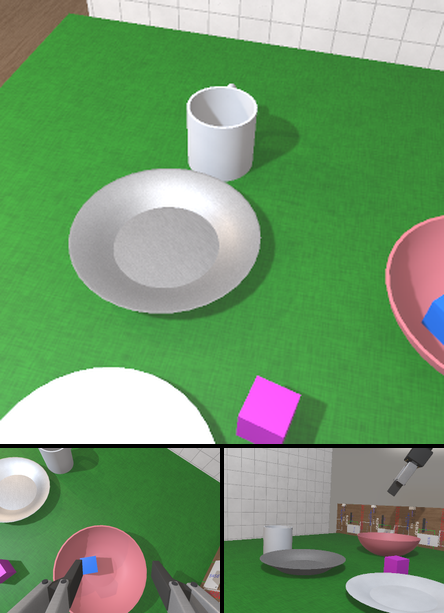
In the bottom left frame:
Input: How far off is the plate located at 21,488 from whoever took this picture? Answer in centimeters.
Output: approx. 36.0 cm
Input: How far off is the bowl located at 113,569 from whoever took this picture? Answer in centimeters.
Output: approx. 32.3 cm
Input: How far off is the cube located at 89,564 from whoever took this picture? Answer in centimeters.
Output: approx. 28.6 cm
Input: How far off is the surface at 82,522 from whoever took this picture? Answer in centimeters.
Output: approx. 35.3 cm
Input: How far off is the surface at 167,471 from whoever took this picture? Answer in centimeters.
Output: approx. 42.4 cm
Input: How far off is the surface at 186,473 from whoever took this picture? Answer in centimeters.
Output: approx. 42.8 cm
